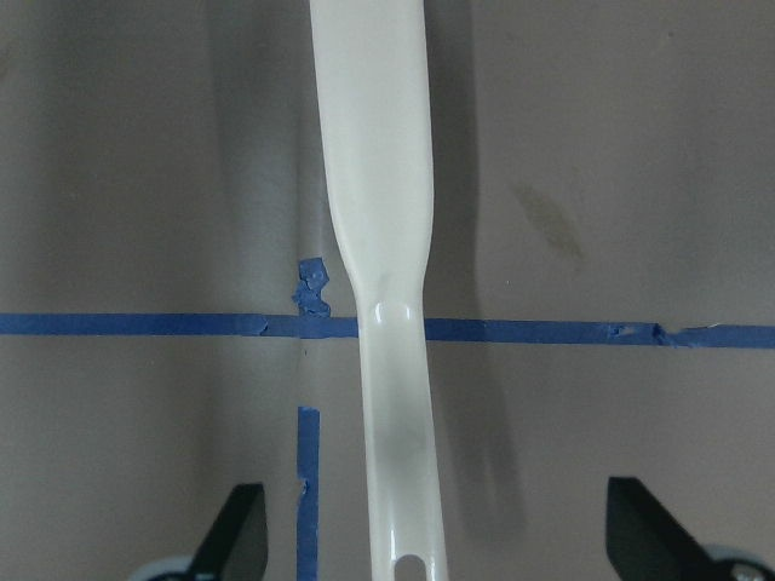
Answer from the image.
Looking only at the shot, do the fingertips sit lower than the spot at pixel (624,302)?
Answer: yes
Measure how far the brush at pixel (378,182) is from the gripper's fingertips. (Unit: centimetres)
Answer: 10.3 cm
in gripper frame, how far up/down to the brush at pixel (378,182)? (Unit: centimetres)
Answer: up 9.1 cm
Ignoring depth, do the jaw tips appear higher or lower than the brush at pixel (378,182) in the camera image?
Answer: lower
